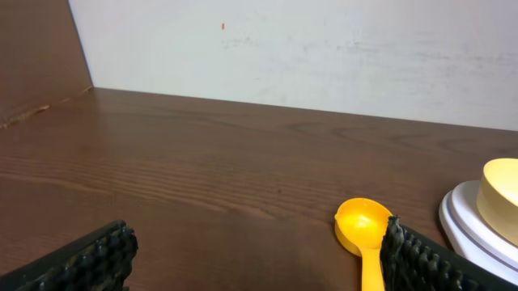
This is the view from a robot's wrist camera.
Q: Fingertips to the small yellow scoop: how far?
A) 25.3 centimetres
B) 37.6 centimetres
A: A) 25.3 centimetres
Q: The pale yellow-green bowl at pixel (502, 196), relative to the gripper: left side or right side?
A) left
B) right
A: B) right
Q: You're trying to reach the white scale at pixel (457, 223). Move left or right?
A) left
B) right
A: B) right
